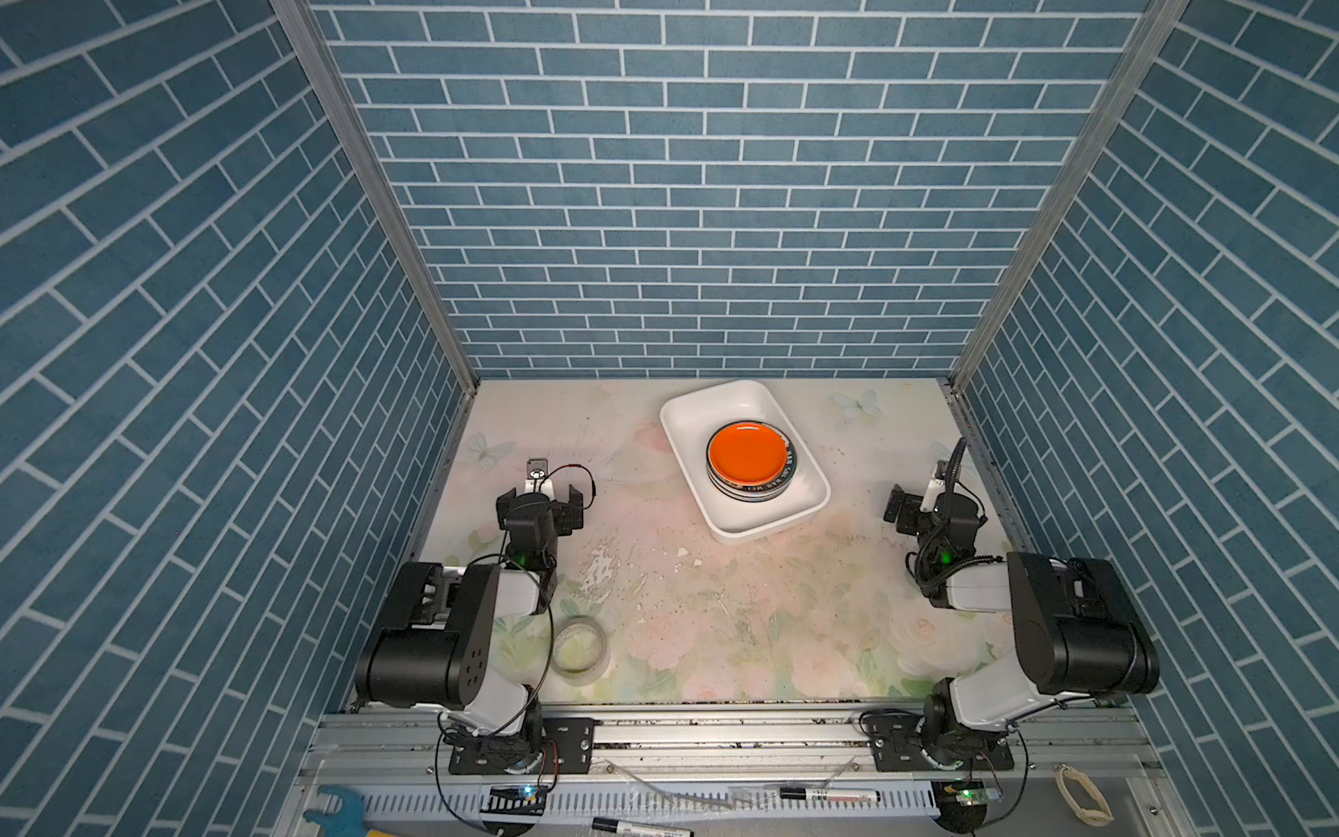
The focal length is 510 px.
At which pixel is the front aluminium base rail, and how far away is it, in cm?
(746, 771), 74.1 cm
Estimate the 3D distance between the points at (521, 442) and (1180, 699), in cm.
118.7
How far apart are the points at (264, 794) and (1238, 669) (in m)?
1.249
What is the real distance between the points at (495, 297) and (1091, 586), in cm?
111.0
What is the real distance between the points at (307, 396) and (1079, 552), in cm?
127.0
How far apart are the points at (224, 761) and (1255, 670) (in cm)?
123.2
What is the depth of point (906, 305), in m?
1.124
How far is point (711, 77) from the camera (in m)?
0.791
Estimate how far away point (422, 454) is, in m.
1.082
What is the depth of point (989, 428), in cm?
117.1
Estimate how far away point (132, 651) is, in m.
0.515
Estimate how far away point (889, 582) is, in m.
0.930
